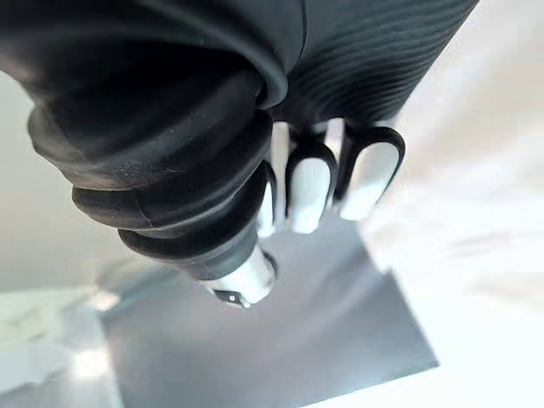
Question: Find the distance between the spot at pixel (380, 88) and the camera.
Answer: 76 mm

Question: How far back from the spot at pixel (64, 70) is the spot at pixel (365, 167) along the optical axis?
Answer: 54 mm

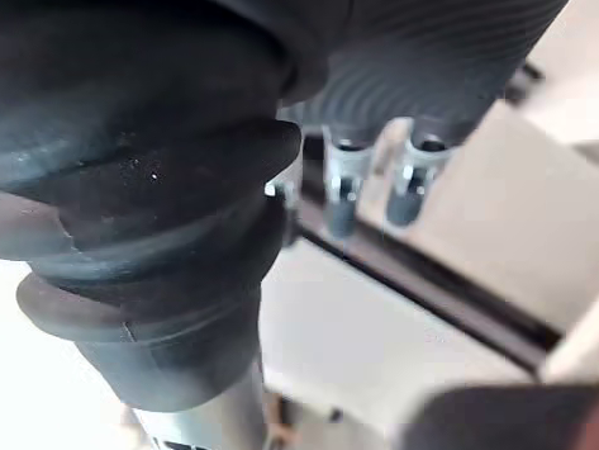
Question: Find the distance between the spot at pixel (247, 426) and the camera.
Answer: 93 mm

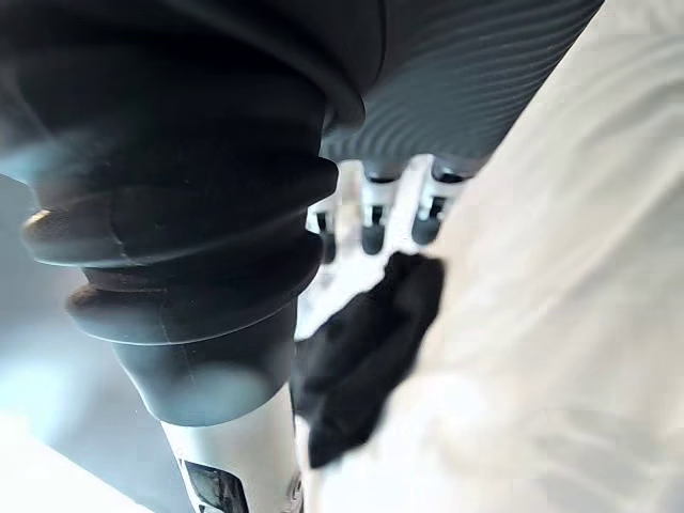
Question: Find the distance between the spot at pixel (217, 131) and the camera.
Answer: 46 mm

